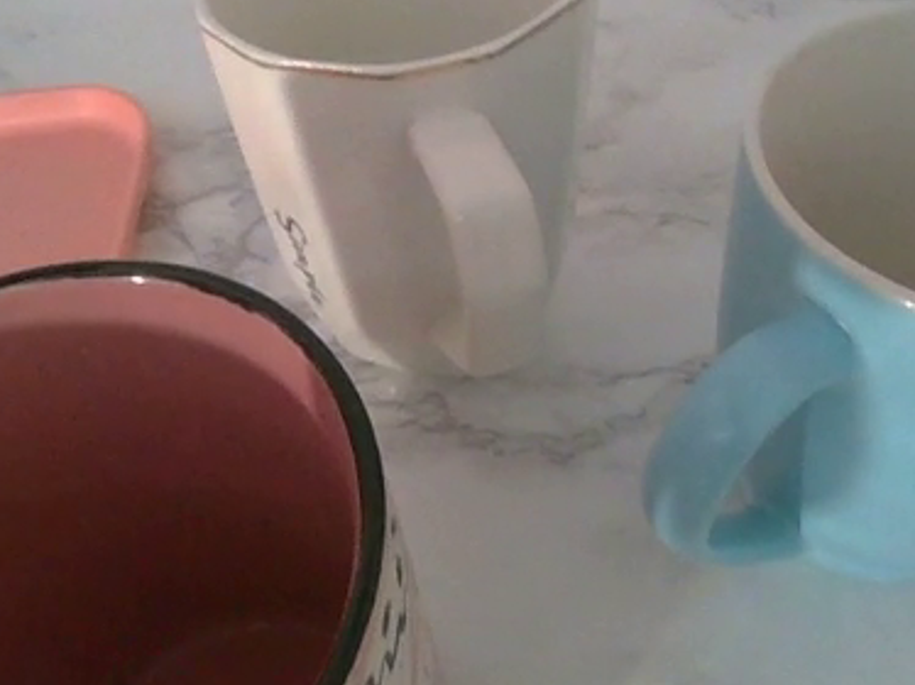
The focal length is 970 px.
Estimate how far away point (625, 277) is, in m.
0.280
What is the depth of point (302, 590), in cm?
19.4
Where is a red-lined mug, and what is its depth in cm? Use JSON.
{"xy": [35, 549], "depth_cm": 16.4}
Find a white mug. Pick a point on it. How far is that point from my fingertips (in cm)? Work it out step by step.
Where the fingertips would meet: pixel (455, 682), depth ~ 9.3 cm
White mug: pixel (402, 84), depth ~ 17.0 cm
Ahead = object depth - fingertip depth = 17.0 - 9.3 = 7.7 cm
Right of the fingertips ~ -0.9 cm
Down from the fingertips ~ -7.6 cm
Total distance = sqrt(ahead**2 + right**2 + down**2) = sqrt(7.7**2 + (-0.9)**2 + (-7.6)**2) = 10.9 cm
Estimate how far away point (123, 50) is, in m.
0.379
